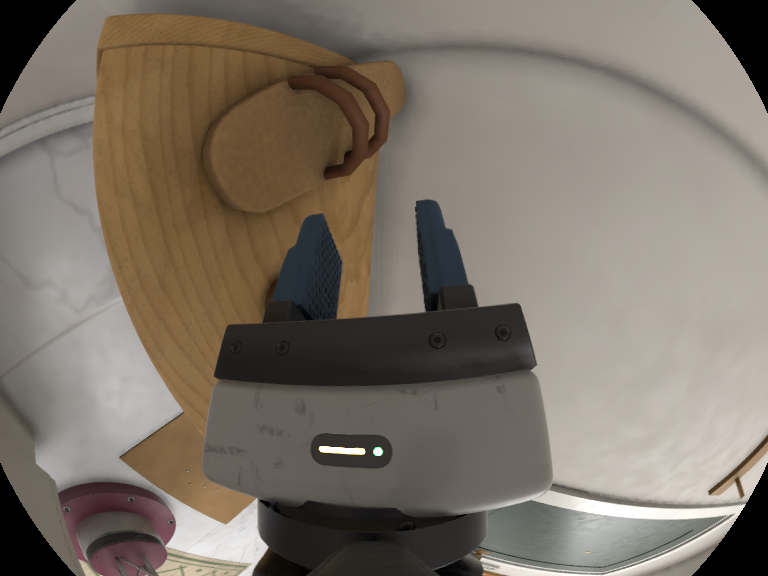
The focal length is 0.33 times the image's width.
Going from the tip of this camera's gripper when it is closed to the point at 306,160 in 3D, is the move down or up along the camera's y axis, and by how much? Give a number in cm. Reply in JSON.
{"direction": "up", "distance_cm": 7.3}

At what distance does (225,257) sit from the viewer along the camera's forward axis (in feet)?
0.536

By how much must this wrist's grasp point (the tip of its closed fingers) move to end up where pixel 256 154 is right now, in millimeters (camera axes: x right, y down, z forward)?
(-79, -61, 9)

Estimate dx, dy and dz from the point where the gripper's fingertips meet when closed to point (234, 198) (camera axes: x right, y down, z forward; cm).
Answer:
(-9.2, -3.0, 0.9)

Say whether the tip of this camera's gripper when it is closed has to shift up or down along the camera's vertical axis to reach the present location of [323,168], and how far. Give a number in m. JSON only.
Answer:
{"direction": "up", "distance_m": 0.074}

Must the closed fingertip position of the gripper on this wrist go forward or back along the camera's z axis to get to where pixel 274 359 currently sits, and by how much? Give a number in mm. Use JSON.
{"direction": "back", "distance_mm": 62}

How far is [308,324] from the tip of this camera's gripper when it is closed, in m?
0.071

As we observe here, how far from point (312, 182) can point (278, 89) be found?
82mm

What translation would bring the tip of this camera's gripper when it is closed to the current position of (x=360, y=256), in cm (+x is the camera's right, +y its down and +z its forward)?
(-2.6, -1.3, 19.8)

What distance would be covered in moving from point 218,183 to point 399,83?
0.239 m

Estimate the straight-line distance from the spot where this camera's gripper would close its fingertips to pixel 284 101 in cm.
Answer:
12.2

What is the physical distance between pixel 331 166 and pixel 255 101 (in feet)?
0.281

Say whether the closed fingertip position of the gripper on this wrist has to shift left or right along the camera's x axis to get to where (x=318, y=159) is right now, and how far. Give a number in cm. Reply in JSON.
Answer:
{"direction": "left", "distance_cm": 4.9}

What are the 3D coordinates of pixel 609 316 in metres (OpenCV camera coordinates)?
(0.277, 0.035, 0.224)

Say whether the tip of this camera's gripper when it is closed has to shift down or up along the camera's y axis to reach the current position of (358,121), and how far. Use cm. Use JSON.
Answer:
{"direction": "up", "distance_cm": 8.0}

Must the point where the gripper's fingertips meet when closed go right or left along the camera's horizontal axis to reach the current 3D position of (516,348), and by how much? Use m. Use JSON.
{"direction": "right", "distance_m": 0.039}

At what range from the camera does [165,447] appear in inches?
18.30

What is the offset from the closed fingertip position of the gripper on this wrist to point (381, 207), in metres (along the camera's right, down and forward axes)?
(0.001, -0.085, 0.214)

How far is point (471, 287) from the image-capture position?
0.253ft

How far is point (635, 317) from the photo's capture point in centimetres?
20.3
